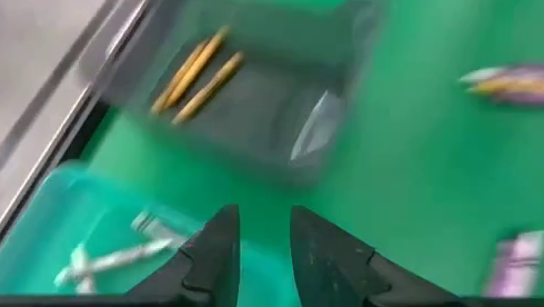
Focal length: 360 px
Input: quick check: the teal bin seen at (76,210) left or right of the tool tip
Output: left
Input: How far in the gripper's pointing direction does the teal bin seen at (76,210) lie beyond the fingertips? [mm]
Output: 161
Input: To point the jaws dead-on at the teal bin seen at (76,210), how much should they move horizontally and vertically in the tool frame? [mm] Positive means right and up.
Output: (-138, -84)
